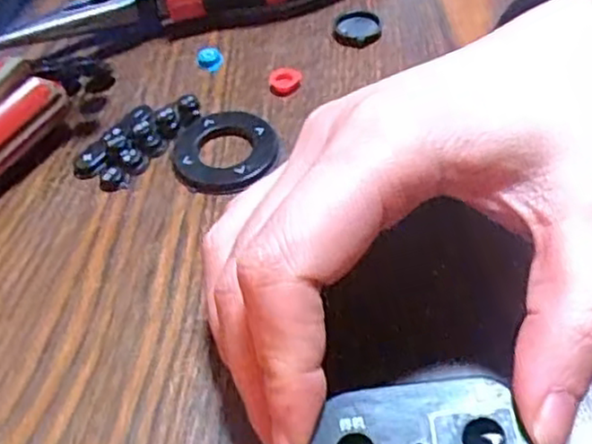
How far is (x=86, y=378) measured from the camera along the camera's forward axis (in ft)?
0.61

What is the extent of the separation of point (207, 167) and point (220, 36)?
0.07 meters

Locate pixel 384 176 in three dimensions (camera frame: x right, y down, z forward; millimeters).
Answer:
(17, -9, 141)

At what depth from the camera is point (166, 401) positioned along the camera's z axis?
18.1 cm

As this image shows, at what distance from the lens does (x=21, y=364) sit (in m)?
0.19

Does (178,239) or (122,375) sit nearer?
(122,375)

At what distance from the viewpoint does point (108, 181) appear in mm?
228

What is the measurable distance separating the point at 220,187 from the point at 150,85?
0.06m

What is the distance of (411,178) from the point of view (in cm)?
14.3

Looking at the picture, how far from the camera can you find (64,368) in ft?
0.62

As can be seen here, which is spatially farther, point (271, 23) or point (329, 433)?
point (271, 23)

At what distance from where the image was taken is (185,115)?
24.2cm

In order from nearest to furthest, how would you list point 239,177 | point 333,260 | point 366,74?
1. point 333,260
2. point 239,177
3. point 366,74

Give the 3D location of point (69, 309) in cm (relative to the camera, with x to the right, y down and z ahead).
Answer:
(-6.1, 2.4, 20.1)

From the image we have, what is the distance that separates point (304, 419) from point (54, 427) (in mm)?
72

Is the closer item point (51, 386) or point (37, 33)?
point (51, 386)

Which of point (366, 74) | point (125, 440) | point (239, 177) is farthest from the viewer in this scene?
point (366, 74)

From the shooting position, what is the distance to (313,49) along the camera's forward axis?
0.26 meters

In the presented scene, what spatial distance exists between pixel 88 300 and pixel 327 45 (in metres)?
0.13

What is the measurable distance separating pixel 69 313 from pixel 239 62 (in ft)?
0.37

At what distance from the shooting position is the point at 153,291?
0.667 feet

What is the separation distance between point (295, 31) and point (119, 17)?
0.07 m

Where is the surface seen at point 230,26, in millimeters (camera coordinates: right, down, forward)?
(-25, -76, 277)
